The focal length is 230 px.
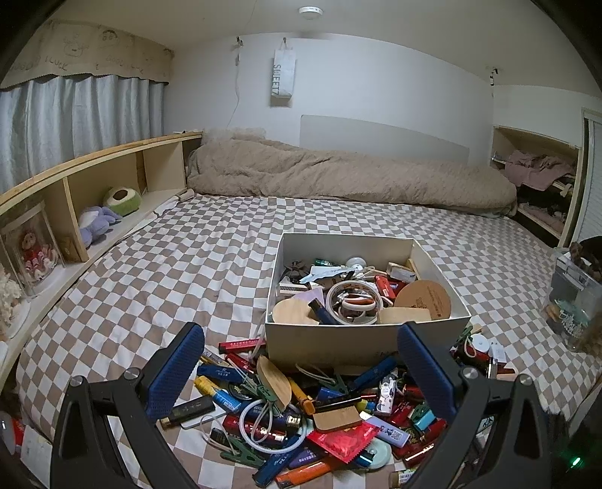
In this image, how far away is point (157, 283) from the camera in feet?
1.525

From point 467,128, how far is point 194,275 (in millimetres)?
1782

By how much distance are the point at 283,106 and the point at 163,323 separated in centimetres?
125.7

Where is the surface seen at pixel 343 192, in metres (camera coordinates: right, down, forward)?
(0.212, -0.312, 1.053)

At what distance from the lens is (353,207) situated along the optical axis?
3.320 ft

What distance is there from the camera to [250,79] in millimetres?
1027

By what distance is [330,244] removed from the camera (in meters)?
0.508

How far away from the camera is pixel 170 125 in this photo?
3.758 ft

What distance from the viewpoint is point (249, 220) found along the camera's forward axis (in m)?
0.815

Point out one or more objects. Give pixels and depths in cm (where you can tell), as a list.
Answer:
- rolled beige duvet [350,176]: 105.8 cm
- clear plastic bin [575,297]
- grey cardboard box [331,340]: 28.4 cm

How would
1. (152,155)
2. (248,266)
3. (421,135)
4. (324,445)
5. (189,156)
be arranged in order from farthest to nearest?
1. (421,135)
2. (189,156)
3. (152,155)
4. (248,266)
5. (324,445)

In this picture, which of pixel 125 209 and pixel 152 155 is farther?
pixel 152 155

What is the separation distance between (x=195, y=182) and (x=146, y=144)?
36.3 centimetres

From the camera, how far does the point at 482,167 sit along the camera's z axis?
1091mm

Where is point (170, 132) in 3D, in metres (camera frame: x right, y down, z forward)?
(-0.827, -0.808, 1.170)

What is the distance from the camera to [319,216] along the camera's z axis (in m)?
0.868

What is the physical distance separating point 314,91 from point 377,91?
1.228 ft

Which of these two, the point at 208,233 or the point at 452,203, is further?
the point at 452,203
